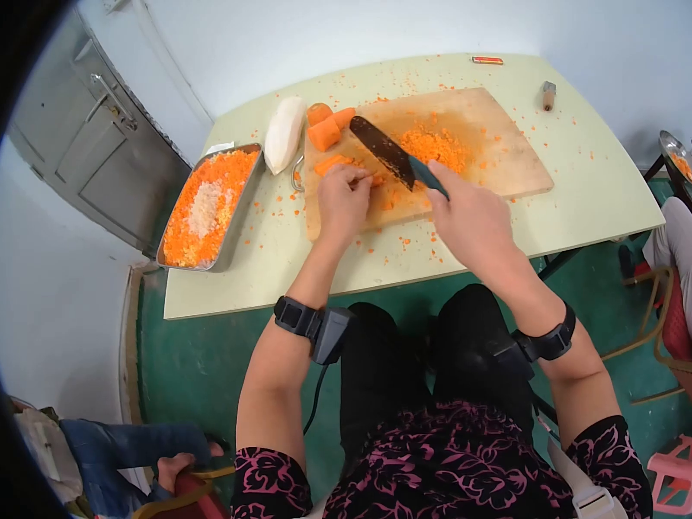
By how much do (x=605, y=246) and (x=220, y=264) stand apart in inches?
59.61

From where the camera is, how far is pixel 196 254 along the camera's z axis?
0.386 m

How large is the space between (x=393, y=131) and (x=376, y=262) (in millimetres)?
228

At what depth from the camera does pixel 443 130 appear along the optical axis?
0.380 m

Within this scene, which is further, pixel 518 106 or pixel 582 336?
pixel 518 106

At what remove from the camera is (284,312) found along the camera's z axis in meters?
0.297

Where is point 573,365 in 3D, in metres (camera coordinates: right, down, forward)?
(0.238, 0.117, 0.190)

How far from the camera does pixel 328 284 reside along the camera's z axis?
0.318 meters

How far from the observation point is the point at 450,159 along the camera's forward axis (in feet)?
1.156

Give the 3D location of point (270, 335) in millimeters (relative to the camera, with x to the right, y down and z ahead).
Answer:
(-91, 88, 297)

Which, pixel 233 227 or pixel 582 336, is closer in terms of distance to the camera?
pixel 582 336

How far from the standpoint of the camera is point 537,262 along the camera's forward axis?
948 mm

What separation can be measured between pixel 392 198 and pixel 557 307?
0.820 ft

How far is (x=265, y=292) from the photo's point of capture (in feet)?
1.238

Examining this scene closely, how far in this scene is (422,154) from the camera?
1.190ft

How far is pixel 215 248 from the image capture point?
0.381m

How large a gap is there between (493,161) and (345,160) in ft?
0.751

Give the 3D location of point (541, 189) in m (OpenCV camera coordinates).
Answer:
(0.285, -0.108, 0.306)

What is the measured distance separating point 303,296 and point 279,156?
0.263 metres

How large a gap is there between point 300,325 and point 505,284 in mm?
221
